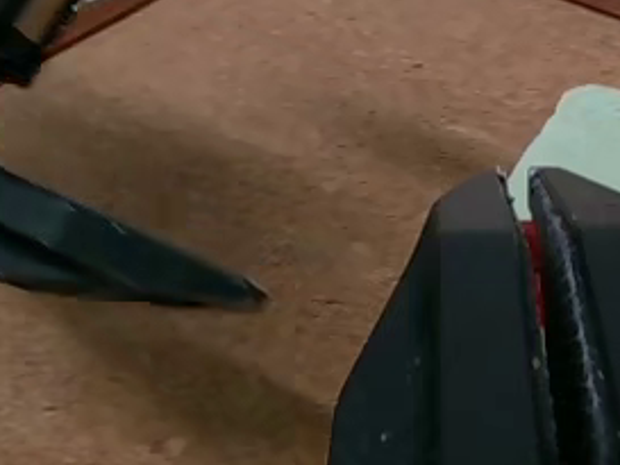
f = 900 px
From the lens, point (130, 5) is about 31.5 centimetres away.
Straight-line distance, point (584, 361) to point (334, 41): 22.5 centimetres.
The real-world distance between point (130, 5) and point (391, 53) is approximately 10.3 centimetres.
